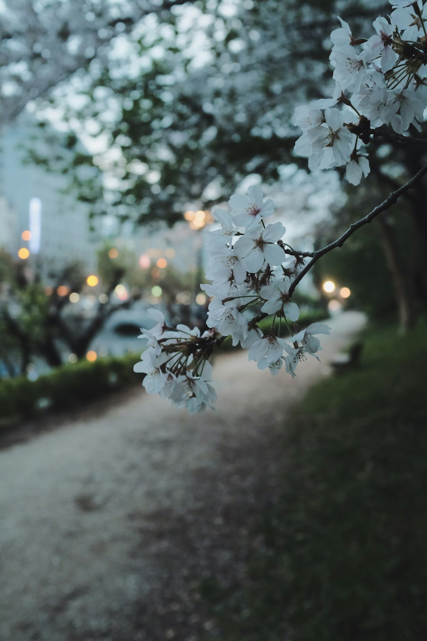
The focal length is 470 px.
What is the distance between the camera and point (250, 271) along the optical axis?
811mm

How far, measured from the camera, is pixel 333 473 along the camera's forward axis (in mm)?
6273

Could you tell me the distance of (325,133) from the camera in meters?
0.91

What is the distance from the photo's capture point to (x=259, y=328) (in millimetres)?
912

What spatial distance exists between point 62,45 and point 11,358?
1013 cm

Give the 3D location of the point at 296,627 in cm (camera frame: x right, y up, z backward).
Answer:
(66, -244, -375)

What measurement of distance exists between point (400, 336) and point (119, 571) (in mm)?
12952

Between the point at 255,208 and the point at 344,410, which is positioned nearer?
the point at 255,208

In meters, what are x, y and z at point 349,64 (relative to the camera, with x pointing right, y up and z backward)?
(0.25, 0.47, -0.86)

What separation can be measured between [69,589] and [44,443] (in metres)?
4.97

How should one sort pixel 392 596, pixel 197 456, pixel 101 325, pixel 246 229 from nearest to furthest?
pixel 246 229 < pixel 392 596 < pixel 197 456 < pixel 101 325

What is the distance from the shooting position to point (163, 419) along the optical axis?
1069 centimetres

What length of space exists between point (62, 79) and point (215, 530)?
17.1ft

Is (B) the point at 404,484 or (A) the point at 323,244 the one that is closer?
(B) the point at 404,484

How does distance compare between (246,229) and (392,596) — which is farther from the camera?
(392,596)

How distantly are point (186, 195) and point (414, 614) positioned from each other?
5336mm

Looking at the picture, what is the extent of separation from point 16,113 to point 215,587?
5.06m

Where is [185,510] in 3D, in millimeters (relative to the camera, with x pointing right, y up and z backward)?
(-368, -2533, -6293)

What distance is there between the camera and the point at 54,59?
14.3 ft

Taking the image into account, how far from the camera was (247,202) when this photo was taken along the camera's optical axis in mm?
880

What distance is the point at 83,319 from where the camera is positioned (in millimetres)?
17047

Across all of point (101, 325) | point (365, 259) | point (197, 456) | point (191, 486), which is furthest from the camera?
point (365, 259)

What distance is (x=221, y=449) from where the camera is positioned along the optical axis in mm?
8492
